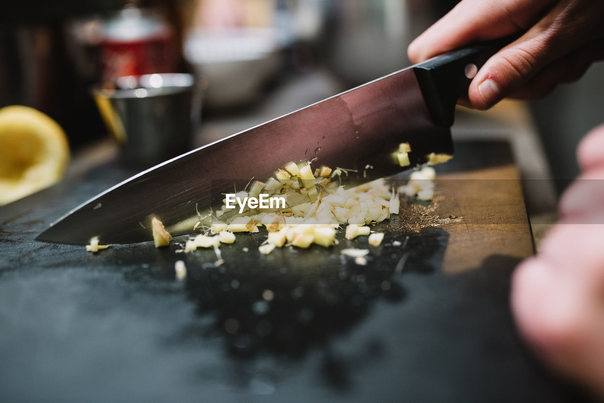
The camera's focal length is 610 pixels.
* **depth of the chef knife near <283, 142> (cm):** 30
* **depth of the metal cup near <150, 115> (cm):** 42
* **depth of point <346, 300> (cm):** 24
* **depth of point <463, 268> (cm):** 25
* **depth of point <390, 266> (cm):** 26
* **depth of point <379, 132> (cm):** 32
